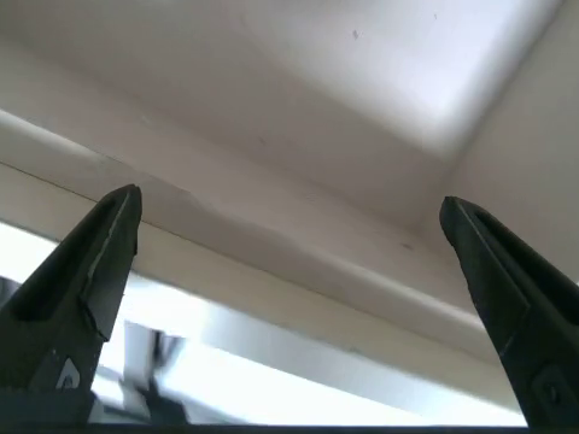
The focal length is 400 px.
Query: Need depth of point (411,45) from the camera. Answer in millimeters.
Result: Somewhere near 249 millimetres.
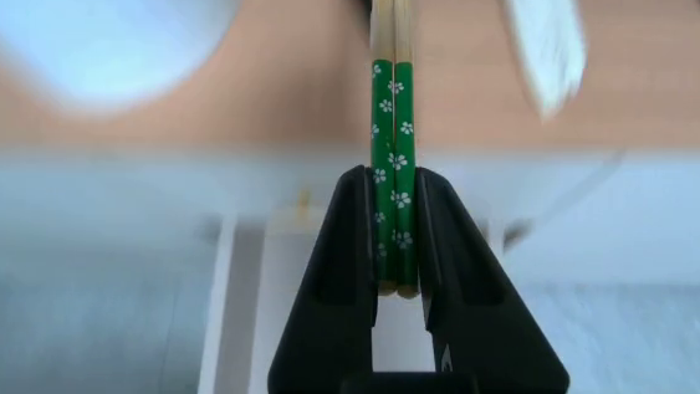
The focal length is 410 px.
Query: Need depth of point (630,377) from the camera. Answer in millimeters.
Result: Somewhere near 817 millimetres.
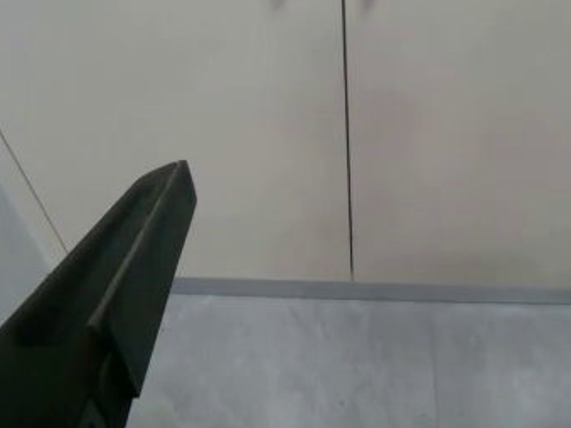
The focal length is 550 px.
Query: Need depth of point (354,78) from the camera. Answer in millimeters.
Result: Somewhere near 467 millimetres.
